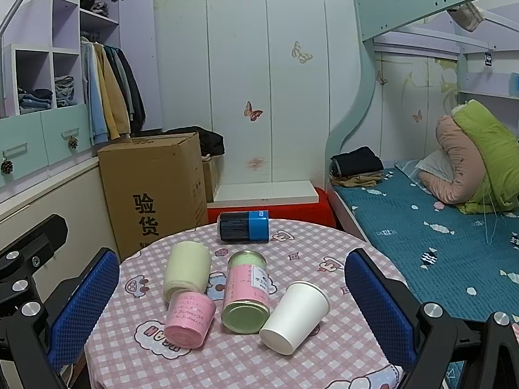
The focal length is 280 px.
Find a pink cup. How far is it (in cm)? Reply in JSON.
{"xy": [189, 318], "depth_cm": 33.3}
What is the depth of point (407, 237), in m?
1.009
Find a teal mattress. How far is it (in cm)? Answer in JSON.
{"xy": [458, 240], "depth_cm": 88.3}
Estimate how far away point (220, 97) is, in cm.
183.2
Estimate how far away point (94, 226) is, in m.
1.217
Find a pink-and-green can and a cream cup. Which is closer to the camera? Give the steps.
Pink-and-green can: at (246, 297), depth ≈ 35.1 cm
Cream cup: at (187, 271), depth ≈ 42.1 cm
Depths: 35.1 < 42.1
Closer to the camera: pink-and-green can
